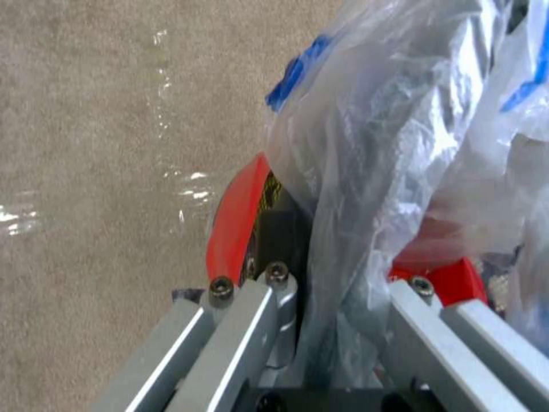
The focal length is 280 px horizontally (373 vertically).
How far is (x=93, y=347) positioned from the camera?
0.357m

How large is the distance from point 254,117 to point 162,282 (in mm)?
253

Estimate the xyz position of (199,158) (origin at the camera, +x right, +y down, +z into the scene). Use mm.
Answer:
(-118, -56, 442)

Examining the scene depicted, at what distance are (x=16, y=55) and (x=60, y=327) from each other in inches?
10.68

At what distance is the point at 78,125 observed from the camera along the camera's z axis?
0.382 metres

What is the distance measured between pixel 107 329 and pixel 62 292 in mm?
65

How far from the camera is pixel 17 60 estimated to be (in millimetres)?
363

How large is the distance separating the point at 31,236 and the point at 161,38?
278 mm

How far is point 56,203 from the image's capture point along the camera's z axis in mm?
362

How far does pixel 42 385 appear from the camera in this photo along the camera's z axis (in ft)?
1.096

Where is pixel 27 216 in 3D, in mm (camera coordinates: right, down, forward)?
(-311, 10, 349)

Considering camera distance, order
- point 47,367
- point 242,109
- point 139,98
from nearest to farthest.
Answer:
point 47,367 → point 139,98 → point 242,109

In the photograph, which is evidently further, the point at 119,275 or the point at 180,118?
the point at 180,118

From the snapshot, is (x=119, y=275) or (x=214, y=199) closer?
(x=119, y=275)

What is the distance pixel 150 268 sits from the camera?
394 mm

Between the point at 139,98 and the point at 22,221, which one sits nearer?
the point at 22,221

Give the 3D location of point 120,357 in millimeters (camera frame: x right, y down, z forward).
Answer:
(-203, 151, 367)

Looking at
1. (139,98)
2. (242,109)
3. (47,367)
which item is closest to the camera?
(47,367)

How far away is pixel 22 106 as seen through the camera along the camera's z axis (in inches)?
14.14

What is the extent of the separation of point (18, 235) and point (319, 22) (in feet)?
1.879

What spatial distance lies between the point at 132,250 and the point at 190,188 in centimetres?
10.4

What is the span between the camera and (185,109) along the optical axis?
0.444 meters

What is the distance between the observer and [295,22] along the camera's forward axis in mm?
559
